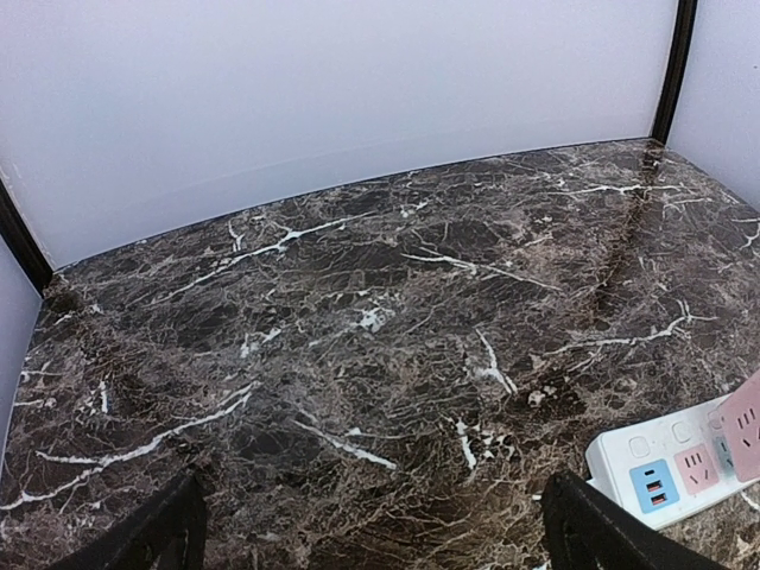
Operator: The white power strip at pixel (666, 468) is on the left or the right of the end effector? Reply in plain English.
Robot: Aligning the TCP with the white power strip at pixel (666, 468) requires a shift to the right.
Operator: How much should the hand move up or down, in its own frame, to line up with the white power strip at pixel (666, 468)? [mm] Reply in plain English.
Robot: For the arm to point straight at the white power strip at pixel (666, 468), its up/down shift in the gripper's frame is 112 mm down.
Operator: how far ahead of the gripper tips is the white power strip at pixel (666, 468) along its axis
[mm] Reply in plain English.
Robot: To be level with the white power strip at pixel (666, 468), the gripper must still advance 79 mm.
